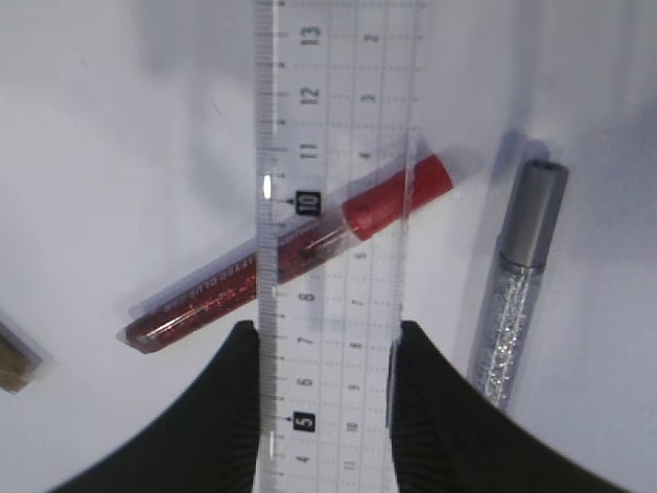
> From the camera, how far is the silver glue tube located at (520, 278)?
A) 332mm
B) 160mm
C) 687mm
B
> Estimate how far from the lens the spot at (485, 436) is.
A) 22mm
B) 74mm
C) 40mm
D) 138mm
B
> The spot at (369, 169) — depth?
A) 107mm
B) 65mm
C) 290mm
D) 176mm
A
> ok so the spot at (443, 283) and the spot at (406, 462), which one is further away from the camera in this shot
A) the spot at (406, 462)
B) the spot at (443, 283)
B
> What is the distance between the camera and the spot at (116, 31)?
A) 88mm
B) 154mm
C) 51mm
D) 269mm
B
